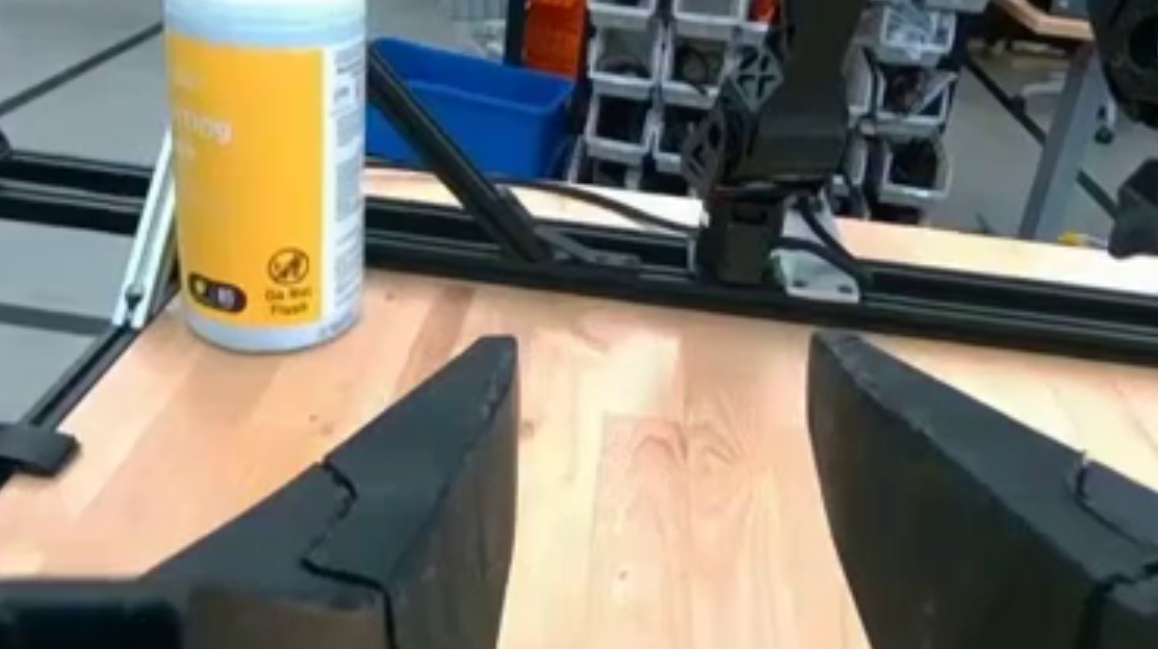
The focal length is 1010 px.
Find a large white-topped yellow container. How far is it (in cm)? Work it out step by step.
Location: (263, 10)
Edges: (176, 152), (363, 152)
Apparent size = 363 - 176 = 187 px
Actual size ≈ 10.1 cm
Distance = focal length * actual size / apparent size = 1010 * 10.1 / 187 = 54.6 cm
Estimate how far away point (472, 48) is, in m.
2.990
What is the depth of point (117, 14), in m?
3.811
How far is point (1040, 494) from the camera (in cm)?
6.8
